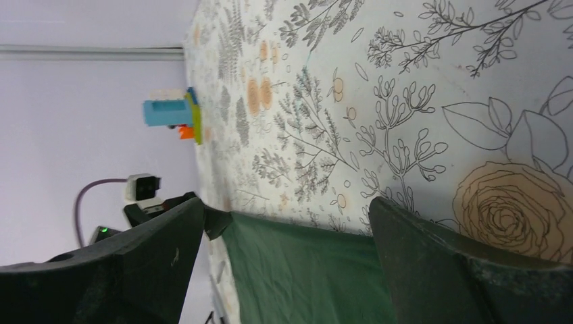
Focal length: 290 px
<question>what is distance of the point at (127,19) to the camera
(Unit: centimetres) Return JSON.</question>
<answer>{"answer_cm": 58.0}</answer>
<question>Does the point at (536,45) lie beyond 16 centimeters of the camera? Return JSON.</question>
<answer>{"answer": false}</answer>
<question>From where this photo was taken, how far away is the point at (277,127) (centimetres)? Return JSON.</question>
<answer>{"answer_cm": 26.1}</answer>
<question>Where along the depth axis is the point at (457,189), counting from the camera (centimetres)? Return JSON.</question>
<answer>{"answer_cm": 10.8}</answer>
